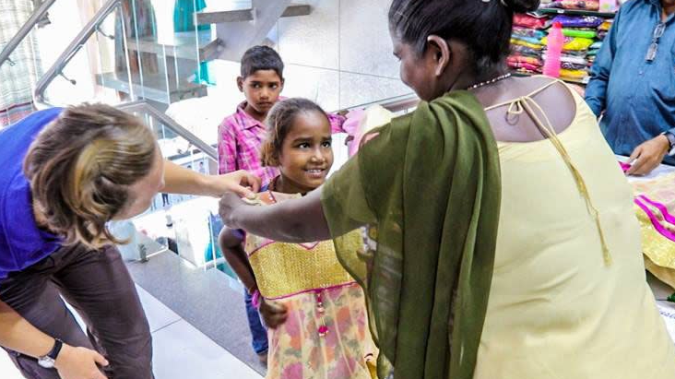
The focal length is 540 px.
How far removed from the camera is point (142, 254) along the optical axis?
294 cm

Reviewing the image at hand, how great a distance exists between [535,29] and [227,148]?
2343 millimetres

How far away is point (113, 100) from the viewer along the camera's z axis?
160 inches

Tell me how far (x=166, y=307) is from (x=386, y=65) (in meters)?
2.69

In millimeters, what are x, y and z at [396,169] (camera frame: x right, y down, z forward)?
(88, -30, 797)

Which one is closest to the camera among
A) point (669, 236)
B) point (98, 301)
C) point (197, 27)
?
point (669, 236)

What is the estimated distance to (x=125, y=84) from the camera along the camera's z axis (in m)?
3.90

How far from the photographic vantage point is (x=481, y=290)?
0.77m

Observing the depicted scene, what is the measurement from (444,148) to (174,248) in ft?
8.30

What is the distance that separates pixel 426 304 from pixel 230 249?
74cm

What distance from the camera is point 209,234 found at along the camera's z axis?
2.64 metres

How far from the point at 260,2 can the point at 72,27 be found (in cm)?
179

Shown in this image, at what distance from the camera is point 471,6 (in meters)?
0.80

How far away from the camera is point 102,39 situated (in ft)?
12.3

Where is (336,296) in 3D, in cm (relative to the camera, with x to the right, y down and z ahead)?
(0, 27, 135)

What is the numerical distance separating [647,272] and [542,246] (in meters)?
0.77

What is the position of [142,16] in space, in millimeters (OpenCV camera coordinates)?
(-1314, -1169, 3705)

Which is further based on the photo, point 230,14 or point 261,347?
point 230,14

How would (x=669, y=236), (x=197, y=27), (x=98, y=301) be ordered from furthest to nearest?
(x=197, y=27) > (x=98, y=301) > (x=669, y=236)

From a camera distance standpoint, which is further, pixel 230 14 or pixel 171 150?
pixel 230 14

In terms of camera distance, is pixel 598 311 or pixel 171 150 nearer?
pixel 598 311

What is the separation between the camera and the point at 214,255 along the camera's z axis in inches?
104

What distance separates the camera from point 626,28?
7.14ft
